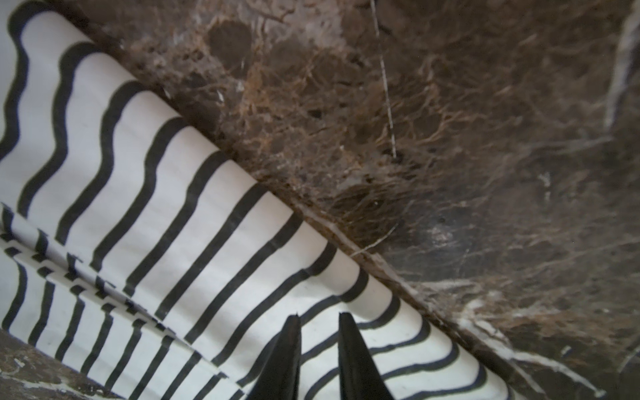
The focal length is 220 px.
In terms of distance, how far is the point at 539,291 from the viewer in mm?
95

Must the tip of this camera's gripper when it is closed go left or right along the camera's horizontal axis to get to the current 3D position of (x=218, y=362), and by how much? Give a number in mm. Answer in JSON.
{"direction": "left", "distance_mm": 55}

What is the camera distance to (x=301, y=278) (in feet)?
0.312

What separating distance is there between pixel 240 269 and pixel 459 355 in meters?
0.105

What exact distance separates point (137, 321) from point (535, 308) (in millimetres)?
201

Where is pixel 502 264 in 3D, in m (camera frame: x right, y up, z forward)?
(0.076, -0.025, 0.093)

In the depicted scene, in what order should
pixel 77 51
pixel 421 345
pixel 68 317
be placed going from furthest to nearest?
pixel 68 317, pixel 421 345, pixel 77 51

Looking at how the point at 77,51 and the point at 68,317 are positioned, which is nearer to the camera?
the point at 77,51

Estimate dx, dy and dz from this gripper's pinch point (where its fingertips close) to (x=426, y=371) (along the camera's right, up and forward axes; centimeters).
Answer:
(5.0, -2.6, 1.1)

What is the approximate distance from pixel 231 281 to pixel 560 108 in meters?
0.134

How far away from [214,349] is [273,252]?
68mm

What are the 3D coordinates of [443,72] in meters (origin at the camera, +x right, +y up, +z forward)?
(0.040, 0.038, 0.072)

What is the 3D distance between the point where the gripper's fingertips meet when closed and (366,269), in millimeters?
30

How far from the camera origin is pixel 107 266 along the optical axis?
0.105m

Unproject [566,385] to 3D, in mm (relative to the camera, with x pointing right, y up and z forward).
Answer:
(123, -86, 111)

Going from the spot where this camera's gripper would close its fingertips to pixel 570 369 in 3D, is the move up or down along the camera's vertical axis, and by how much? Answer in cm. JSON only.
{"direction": "down", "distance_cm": 2.6}

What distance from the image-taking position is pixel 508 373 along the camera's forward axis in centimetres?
11.3

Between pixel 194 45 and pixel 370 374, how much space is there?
0.377 ft

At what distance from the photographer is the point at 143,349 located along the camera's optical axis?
0.440 feet

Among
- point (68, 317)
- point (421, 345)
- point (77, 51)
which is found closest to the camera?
point (77, 51)

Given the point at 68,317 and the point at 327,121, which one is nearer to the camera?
the point at 327,121

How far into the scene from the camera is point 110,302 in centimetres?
12.5

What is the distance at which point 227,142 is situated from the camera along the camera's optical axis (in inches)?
3.57

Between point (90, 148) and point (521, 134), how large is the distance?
0.156 m

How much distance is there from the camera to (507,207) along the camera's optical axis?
8.4cm

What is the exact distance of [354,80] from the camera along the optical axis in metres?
0.076
